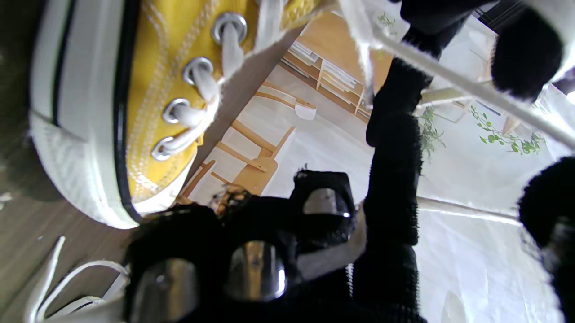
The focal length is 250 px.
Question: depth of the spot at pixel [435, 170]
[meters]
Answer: 0.590 m

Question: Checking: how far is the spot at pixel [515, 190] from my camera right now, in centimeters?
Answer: 60.5 cm

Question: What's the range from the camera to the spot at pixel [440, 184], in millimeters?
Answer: 583 mm

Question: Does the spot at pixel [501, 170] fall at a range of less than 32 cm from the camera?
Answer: No

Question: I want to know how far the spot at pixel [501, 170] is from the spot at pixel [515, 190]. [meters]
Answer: 0.060 m

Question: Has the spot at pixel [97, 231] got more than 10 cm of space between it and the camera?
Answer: Yes

